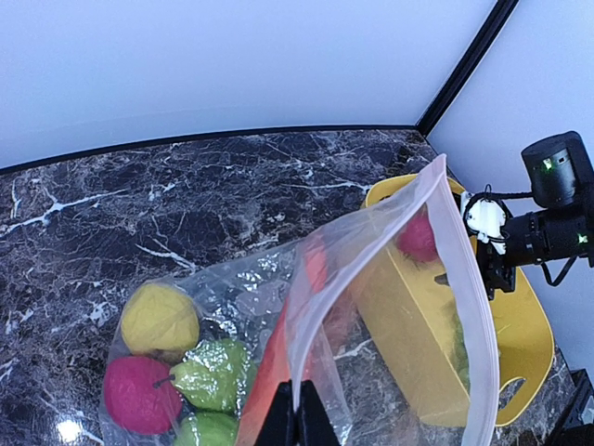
I'm trying to figure out how much farther back the point at (94, 30) is than the point at (209, 430). Any idea?
A) 6.0 cm
B) 8.7 cm

B

Check whether the distance from the camera to the point at (484, 306) is below 5 cm.
A) Yes
B) No

B

Would you say the point at (199, 39) lies more than 28 cm from where the camera is?
A) No
B) Yes

B

how far away is the point at (33, 88) from the camera in this shot
A) 30.2 cm
B) 17.8 cm

A

Camera distance of the point at (88, 32)?
A) 7.6 cm
B) 3.9 cm
C) 14.8 cm
D) 29.0 cm

D

The point at (238, 361) — depth?
A) 25.0 cm
B) 11.9 cm

A

